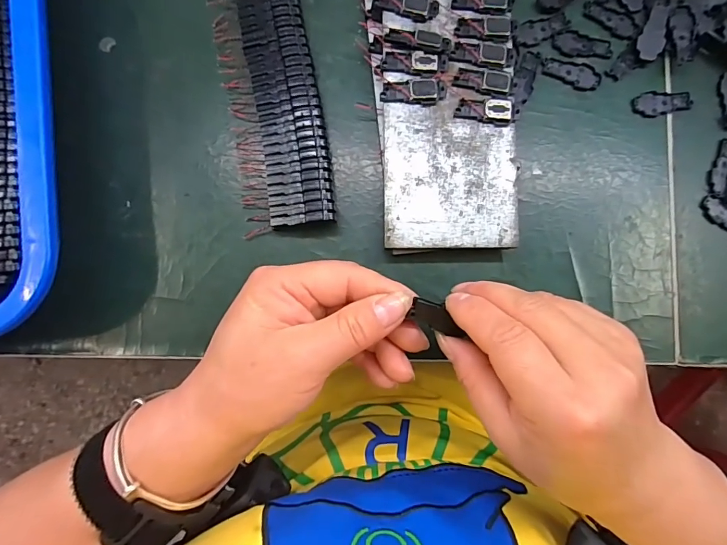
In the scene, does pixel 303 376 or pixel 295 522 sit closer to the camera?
pixel 303 376

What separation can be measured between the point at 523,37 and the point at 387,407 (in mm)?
290

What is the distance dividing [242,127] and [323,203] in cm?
7.4

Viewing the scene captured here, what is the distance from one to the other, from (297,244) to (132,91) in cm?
14.0

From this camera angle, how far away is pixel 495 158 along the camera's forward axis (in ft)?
0.806

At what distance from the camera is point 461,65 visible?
251 mm

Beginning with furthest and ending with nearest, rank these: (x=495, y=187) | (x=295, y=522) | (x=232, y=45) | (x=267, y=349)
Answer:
(x=232, y=45) → (x=495, y=187) → (x=295, y=522) → (x=267, y=349)

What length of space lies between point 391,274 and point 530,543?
0.162 metres

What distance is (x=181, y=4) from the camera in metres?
0.278

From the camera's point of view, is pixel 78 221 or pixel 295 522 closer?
pixel 295 522

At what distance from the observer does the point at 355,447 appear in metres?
0.288

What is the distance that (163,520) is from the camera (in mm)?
215

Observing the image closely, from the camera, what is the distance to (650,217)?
25.1 centimetres

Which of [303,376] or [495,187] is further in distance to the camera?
[495,187]

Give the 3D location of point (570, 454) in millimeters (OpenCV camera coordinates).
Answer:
(79, 69, 151)

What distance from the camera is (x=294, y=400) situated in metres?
0.185

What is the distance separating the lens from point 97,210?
26.7 centimetres

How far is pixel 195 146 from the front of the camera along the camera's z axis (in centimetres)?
26.7

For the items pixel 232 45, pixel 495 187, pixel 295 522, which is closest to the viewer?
pixel 295 522

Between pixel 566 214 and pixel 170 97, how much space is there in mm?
259

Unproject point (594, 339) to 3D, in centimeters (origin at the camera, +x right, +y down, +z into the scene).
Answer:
(9.6, 2.8, 16.5)

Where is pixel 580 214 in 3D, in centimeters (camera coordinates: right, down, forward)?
(13.9, -3.7, 25.5)

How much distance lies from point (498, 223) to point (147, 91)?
9.12 inches
